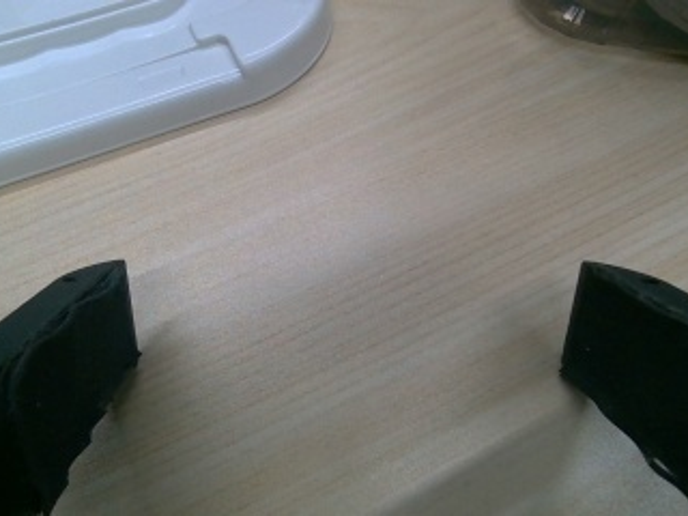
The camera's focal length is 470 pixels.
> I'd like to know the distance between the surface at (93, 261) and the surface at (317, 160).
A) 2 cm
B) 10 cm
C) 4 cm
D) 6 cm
D
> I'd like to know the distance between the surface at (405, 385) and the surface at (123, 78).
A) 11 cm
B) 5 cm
A
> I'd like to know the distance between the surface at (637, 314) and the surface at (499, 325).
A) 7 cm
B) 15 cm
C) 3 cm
C
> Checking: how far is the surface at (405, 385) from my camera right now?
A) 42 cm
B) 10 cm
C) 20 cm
B
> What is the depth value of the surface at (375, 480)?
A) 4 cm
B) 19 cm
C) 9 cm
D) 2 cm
C
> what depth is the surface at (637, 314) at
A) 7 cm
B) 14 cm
A
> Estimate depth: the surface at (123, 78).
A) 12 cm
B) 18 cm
A
